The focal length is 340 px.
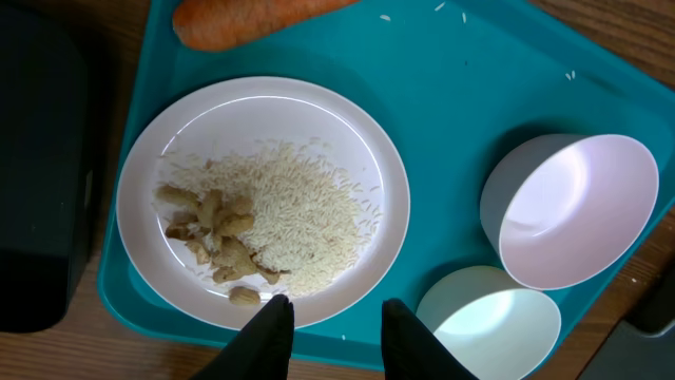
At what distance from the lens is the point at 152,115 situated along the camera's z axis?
0.198m

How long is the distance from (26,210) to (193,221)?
10.2 centimetres

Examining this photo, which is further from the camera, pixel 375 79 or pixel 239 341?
pixel 375 79

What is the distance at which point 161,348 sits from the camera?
28.1 cm

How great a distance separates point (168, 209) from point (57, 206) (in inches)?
2.67

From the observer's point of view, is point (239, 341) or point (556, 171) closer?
point (239, 341)

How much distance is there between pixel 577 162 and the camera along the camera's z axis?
10.32 inches

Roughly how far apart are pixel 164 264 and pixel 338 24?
19.3 cm

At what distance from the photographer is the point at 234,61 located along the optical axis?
19.9cm

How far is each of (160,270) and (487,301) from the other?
0.275 m

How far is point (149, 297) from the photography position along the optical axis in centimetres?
25.5

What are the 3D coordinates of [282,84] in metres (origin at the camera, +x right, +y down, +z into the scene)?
(-0.033, -0.062, 0.200)

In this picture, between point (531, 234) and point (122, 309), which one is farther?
point (531, 234)

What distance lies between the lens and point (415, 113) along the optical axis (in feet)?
0.758

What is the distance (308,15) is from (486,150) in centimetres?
15.8

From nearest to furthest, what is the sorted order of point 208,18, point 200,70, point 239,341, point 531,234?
1. point 239,341
2. point 208,18
3. point 200,70
4. point 531,234

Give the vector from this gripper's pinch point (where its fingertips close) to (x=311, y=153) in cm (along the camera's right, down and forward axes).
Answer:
(-1.6, -5.8, 13.0)

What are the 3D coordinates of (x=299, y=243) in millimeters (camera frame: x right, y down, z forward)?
(-27, 35, 234)

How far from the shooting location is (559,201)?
11.03 inches

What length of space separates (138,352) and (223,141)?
198 mm

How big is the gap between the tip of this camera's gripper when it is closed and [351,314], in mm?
215

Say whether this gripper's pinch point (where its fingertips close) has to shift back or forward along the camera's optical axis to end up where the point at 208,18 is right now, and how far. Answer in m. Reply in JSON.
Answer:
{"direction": "forward", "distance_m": 0.070}

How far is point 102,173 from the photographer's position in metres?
0.214

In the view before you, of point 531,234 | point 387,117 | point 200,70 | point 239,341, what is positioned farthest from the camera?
point 531,234

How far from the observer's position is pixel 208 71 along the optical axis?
0.651 feet

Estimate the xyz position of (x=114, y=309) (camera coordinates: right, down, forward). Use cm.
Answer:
(-15.7, 8.3, 23.8)

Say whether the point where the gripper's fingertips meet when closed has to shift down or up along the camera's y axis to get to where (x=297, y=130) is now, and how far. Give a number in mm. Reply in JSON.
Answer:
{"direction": "up", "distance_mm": 72}
